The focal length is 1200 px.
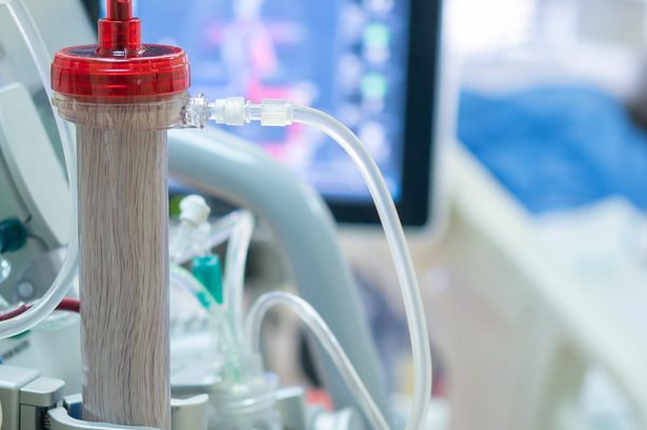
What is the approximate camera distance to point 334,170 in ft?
5.59

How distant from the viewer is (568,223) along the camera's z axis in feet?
8.00

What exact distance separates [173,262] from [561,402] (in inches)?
47.3

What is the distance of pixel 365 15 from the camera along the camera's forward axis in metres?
1.63

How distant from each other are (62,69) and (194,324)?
30 centimetres

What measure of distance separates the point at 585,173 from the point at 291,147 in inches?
49.1

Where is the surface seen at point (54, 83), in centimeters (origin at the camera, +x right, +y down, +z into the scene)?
(-13, -6, 58)

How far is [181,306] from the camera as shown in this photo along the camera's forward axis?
2.77 feet

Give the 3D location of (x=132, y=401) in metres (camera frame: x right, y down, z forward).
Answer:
(-0.10, 0.10, 0.63)

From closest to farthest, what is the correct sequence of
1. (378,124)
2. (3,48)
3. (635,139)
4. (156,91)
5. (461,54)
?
1. (156,91)
2. (3,48)
3. (378,124)
4. (635,139)
5. (461,54)

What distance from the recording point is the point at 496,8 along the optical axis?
3773 mm

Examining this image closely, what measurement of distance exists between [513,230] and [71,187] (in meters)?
1.39

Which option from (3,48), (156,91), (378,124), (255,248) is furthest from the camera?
(255,248)

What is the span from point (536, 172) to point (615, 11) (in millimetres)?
1283

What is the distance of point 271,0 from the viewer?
167cm

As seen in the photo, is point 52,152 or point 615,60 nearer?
point 52,152

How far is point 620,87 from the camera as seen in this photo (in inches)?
128

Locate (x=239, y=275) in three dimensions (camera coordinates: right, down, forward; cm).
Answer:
(-6, 4, 81)

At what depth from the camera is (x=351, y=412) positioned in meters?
0.89

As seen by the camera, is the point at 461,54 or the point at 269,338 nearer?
the point at 269,338

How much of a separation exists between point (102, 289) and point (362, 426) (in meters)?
0.35

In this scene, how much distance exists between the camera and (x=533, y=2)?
389cm

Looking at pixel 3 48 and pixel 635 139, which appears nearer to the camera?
pixel 3 48
